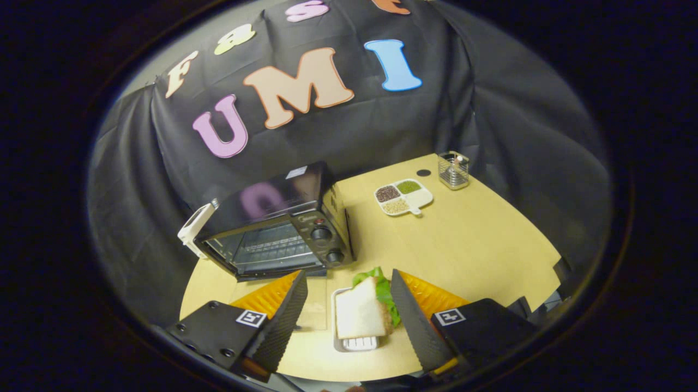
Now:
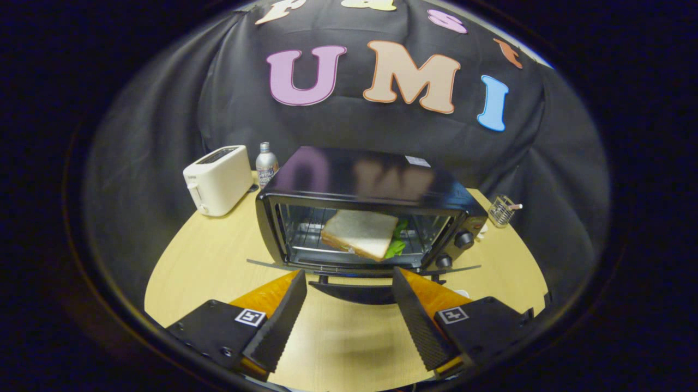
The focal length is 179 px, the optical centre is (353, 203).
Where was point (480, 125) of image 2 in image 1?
[391, 92]
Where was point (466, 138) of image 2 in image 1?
[384, 112]
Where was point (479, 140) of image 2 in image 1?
[399, 106]
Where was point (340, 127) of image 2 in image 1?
[270, 157]
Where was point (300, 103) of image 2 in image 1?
[235, 153]
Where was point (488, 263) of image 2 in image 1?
[427, 242]
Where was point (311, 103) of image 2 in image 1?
[241, 149]
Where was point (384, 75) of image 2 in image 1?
[271, 100]
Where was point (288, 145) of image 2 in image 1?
[245, 186]
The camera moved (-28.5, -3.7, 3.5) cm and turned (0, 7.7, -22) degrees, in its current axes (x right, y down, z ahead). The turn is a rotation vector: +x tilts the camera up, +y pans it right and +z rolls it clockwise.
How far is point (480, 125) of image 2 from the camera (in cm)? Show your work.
In image 1: (391, 92)
Lens distortion: too large to triangulate
Depth by eye ≈ 53.7 cm
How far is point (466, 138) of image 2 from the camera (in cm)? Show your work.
In image 1: (384, 112)
Lens distortion: too large to triangulate
Depth by eye ≈ 58.6 cm
